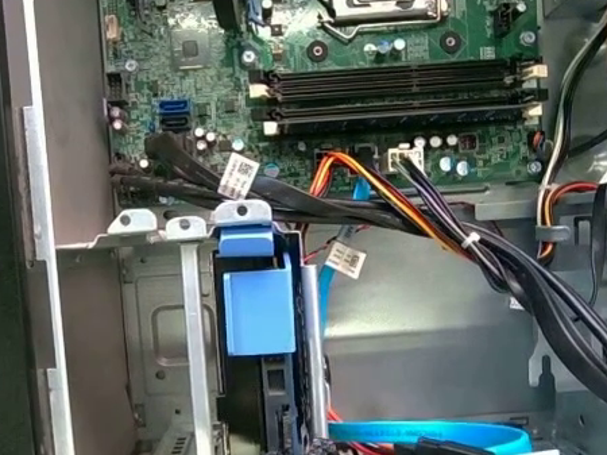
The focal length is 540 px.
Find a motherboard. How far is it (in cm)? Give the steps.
Location: (275, 50)
Endpoints: (105, 62), (540, 62)
Apparent span = 540 - 105 = 435 px
True span ≈ 23.9 cm
Depth = focal length * true span / apparent span = 540 * 23.9 / 435 = 29.7 cm
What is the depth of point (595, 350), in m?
0.23
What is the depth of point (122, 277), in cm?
31.9
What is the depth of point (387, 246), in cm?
32.2
